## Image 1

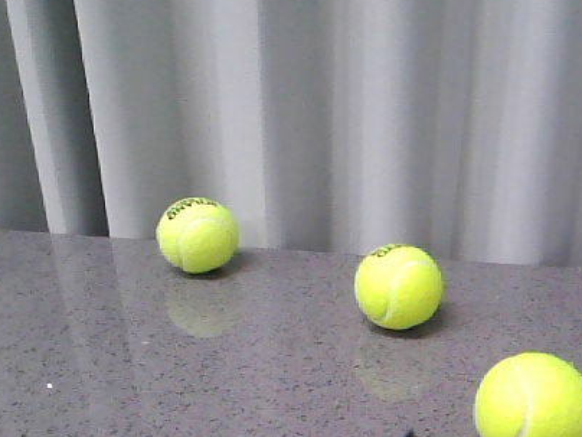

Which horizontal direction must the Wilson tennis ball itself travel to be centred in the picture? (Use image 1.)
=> right
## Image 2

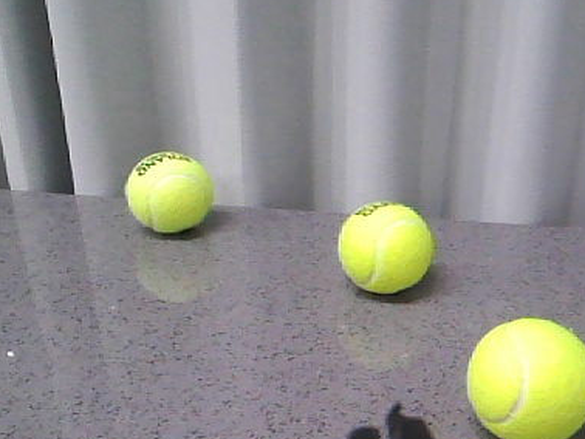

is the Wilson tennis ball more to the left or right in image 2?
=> left
